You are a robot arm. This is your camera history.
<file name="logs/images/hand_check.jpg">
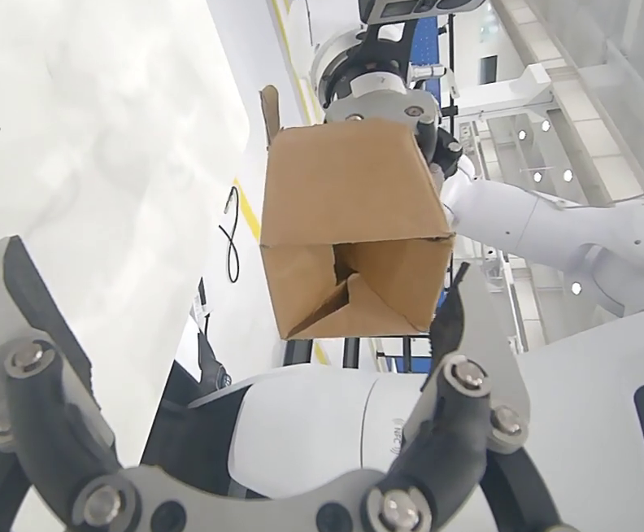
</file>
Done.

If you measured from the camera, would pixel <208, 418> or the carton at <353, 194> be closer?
the carton at <353, 194>
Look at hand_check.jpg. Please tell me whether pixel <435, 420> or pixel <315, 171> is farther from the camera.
pixel <315, 171>
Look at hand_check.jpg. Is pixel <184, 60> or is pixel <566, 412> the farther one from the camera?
pixel <184, 60>
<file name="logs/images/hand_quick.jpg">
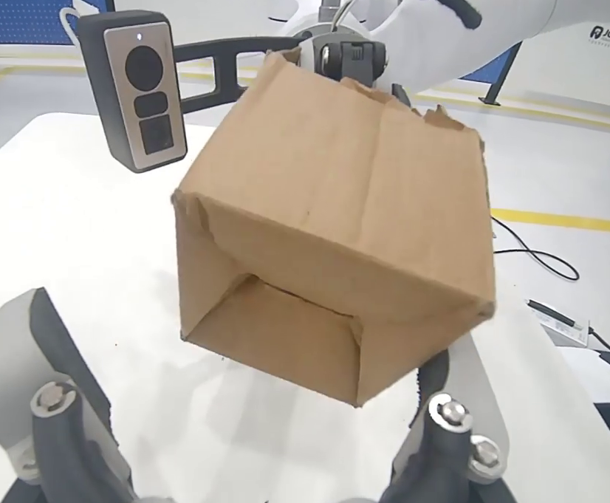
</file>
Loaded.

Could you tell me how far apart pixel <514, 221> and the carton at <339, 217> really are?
approximately 192.3 centimetres
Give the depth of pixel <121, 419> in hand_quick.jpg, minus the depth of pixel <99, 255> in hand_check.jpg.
-12.8 centimetres
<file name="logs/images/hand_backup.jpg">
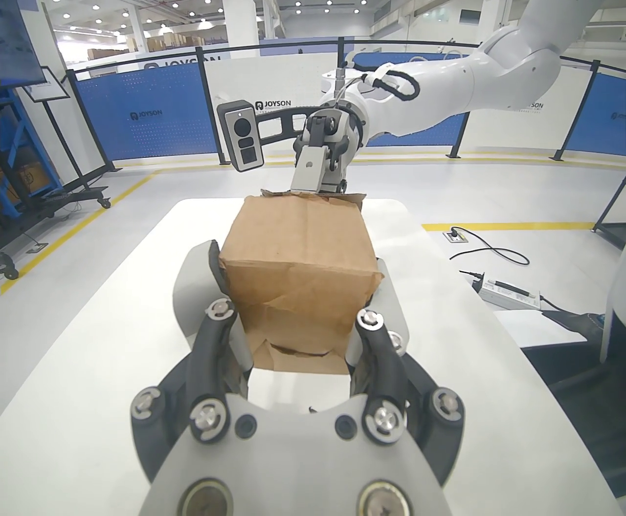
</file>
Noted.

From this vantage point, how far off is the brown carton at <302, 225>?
approximately 11.4 centimetres
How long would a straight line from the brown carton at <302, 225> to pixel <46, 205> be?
approximately 268.2 centimetres
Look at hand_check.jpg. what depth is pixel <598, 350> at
approximately 41.0 centimetres
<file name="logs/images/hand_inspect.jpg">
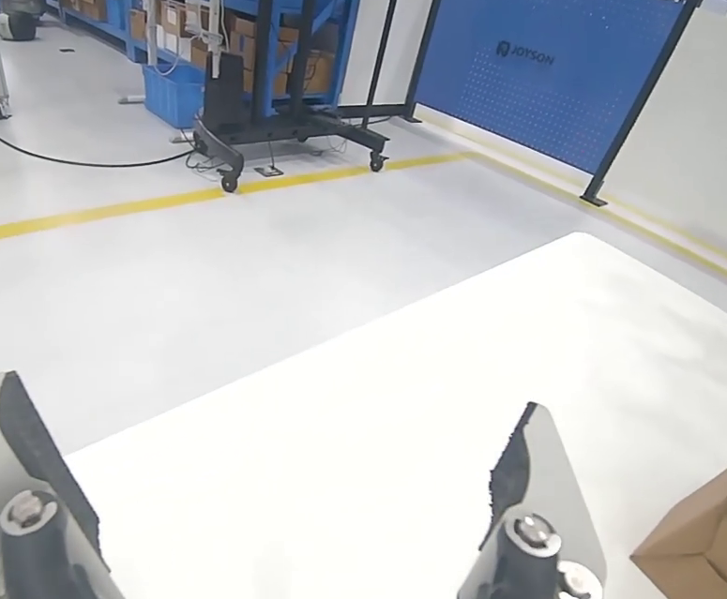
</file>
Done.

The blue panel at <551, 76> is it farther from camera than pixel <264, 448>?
yep
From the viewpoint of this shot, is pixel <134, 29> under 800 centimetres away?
yep
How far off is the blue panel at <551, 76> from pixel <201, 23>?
approximately 209.9 centimetres
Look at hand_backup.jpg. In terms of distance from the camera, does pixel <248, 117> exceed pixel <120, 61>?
nope
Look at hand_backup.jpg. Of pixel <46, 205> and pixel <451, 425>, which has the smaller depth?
pixel <451, 425>
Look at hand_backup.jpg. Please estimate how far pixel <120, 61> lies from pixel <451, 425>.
approximately 400.4 centimetres
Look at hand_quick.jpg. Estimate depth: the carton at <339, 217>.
approximately 8.7 centimetres
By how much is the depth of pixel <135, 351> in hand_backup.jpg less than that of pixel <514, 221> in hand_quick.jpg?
147.5 centimetres
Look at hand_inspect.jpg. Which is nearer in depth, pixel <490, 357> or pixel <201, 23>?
pixel <490, 357>
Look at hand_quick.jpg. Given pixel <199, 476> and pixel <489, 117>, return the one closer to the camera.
pixel <199, 476>
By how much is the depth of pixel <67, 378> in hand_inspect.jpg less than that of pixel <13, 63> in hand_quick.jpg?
151.9 centimetres
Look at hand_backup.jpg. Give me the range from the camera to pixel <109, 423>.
approximately 21.3 centimetres
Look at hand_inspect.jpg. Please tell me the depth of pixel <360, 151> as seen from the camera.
approximately 296.8 centimetres
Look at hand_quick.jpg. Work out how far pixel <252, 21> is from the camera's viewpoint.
approximately 261.1 centimetres
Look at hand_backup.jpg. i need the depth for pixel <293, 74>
approximately 235.9 centimetres
